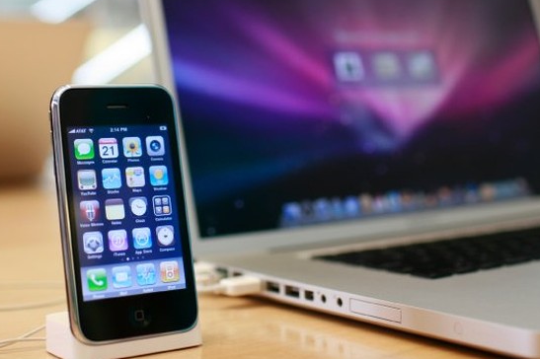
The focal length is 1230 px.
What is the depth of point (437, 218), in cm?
90.1
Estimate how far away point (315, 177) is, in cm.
86.1
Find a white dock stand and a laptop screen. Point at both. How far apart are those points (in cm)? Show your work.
White dock stand: pixel (112, 349), depth ≈ 63.0 cm
Laptop screen: pixel (350, 66), depth ≈ 90.7 cm
Difference across the image ≈ 22.3 cm
Depth difference = 90.7 - 63.0 = 27.7 cm
Total distance = sqrt(difference across the image^2 + depth difference^2) = sqrt(22.3^2 + 27.7^2) = 35.6 cm
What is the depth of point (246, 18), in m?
0.871
